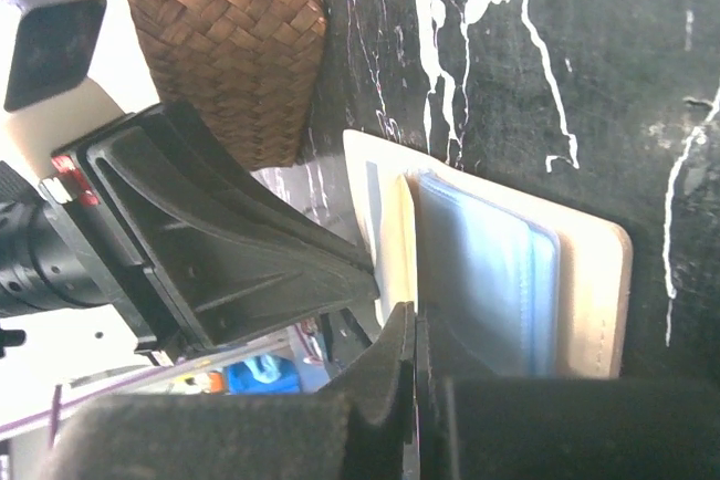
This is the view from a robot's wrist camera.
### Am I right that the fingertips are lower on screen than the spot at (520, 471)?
No.

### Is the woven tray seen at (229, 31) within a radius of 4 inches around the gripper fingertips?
No.

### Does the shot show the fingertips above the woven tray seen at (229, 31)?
No.

